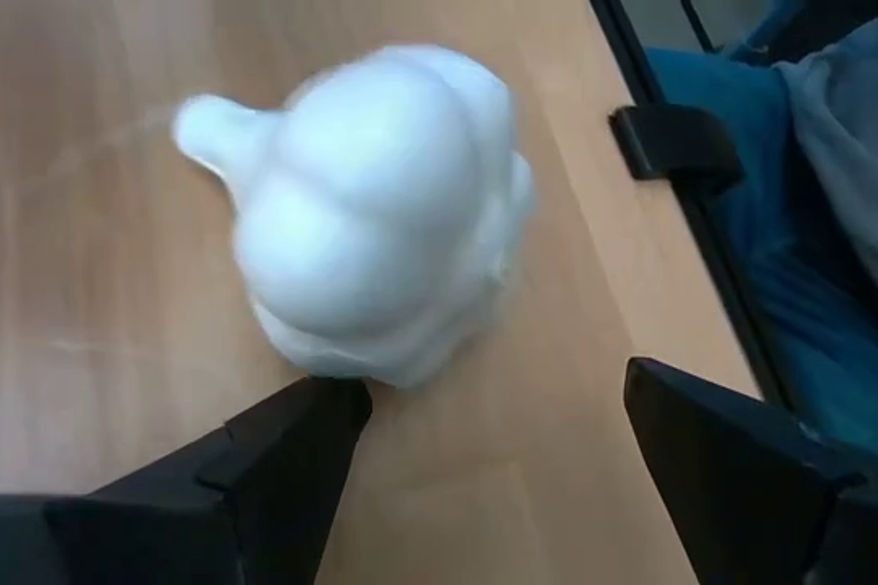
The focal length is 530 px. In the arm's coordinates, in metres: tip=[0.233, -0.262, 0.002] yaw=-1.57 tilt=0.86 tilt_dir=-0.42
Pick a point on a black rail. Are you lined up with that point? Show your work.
Black rail: pixel (682, 147)
Spot straight below the gripper: (470, 398)
Offset right in the image ≈ 0.074 m
Offset up in the image ≈ 0.088 m
Image right, in the arm's axes = (cos(yaw), sin(yaw)) = (cos(-1.57), sin(-1.57)) = (0.001, -1.000)
Image up, in the arm's axes = (-sin(yaw), cos(yaw)) = (1.000, 0.001)
Move = offset right * image right + offset up * image up = 0.074 * (0.001, -1.000) + 0.088 * (1.000, 0.001) = (0.088, -0.074) m
Goal = tip + move = (0.233, -0.262) + (0.088, -0.074) = (0.321, -0.336) m
Length of the move = sqrt(0.088^2 + (-0.074)^2) = 0.115 m
Lined up (within 0.02 m)? 0.115 >= 0.02, so no
